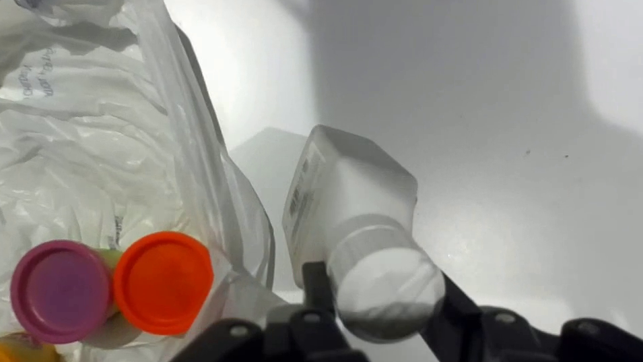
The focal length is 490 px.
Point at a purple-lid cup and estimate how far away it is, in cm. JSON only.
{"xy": [62, 305], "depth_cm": 24.4}
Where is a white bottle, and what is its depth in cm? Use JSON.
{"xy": [353, 191], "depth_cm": 17.2}
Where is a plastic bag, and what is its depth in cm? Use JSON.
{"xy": [36, 139], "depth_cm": 28.2}
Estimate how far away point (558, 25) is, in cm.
28.4
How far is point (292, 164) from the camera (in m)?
0.291
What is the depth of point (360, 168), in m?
0.178
